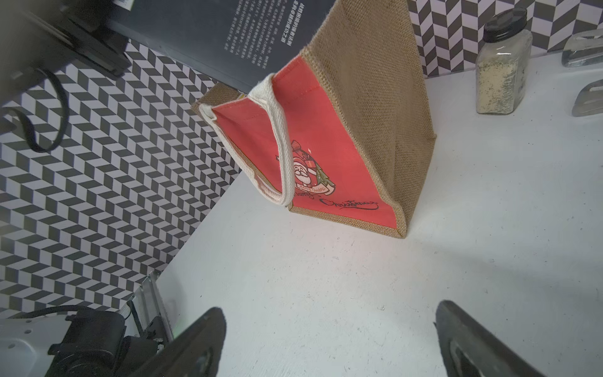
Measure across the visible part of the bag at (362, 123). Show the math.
Real span ≈ 25.5 cm
Edge pixels: (262, 194), (423, 81)
Apparent span = √((423 − 262)² + (194 − 81)²) = 197 px
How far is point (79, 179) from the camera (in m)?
0.491
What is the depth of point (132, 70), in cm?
52.2
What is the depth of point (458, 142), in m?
0.330
